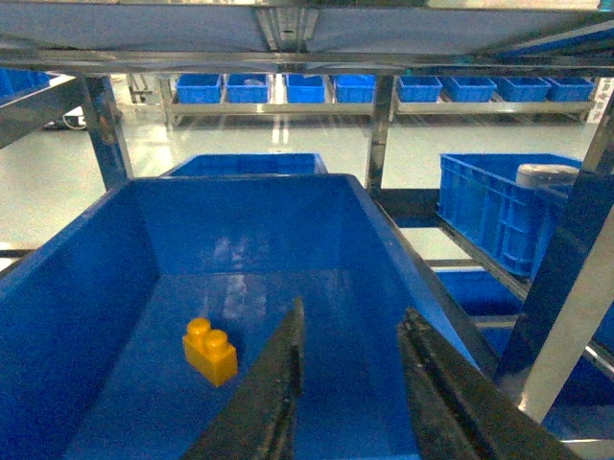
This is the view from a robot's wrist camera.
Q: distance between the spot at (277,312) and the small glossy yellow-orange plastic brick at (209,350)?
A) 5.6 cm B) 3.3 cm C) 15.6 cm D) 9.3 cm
C
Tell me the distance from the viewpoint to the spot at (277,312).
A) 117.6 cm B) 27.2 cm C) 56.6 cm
C
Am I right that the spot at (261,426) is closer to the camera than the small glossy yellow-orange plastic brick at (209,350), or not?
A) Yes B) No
A
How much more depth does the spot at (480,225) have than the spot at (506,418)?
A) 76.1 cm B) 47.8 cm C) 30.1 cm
A
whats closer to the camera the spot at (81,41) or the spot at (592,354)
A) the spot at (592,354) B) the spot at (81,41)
B
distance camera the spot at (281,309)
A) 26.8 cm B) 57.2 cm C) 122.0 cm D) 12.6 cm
B
